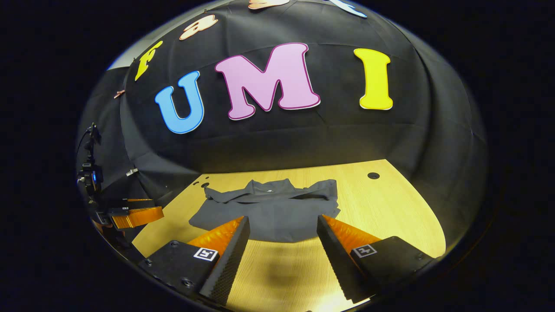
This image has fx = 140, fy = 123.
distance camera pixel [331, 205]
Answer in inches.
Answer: 14.7
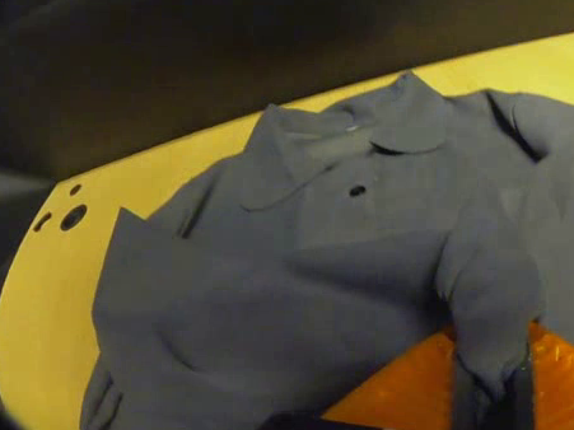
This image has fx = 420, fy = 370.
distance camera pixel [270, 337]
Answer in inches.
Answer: 9.3
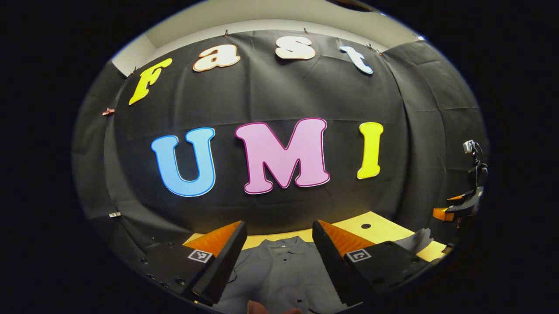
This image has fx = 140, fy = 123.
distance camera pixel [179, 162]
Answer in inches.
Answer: 19.1
